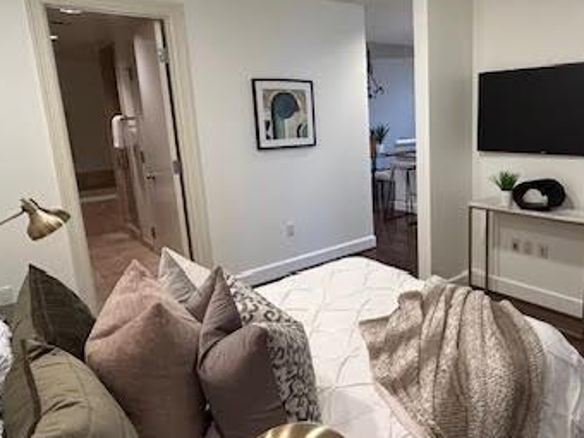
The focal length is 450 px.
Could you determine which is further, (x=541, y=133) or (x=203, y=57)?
(x=203, y=57)

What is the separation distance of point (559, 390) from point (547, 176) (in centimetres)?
181

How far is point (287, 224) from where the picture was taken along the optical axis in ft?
13.3

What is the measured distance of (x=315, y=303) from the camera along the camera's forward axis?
2090 mm

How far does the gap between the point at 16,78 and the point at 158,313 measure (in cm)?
238

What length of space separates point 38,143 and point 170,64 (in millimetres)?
1000

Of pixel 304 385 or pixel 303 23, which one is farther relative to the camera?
pixel 303 23

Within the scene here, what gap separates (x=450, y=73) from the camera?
296 centimetres

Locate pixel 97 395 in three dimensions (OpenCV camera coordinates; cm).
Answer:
(-40, 38, 108)

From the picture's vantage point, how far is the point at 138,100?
14.7 feet

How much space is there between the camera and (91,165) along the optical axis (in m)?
8.72

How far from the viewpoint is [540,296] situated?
2963 mm

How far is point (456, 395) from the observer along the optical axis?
1325mm

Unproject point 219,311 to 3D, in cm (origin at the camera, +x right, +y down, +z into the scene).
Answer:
(-19, 26, 134)

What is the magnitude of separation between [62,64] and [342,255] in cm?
634

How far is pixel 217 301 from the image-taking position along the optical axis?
1.37 metres

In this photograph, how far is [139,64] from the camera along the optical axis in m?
4.08

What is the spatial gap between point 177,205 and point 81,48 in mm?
5252

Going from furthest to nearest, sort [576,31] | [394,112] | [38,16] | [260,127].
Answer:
[394,112]
[260,127]
[38,16]
[576,31]

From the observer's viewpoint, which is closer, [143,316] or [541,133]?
[143,316]

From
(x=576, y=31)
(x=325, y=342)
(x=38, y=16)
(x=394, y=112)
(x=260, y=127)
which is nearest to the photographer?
(x=325, y=342)

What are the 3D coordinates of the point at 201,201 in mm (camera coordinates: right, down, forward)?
(-641, -138, 3635)

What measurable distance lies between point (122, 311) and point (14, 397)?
0.31 m
